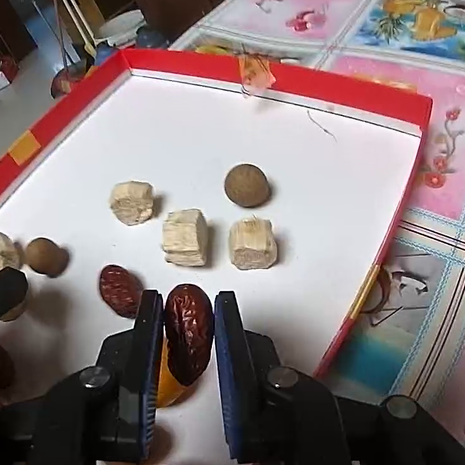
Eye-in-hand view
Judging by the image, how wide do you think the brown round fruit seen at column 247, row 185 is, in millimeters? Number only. 23
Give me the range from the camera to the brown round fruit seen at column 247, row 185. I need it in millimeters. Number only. 187
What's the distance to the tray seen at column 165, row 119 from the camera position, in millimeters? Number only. 271
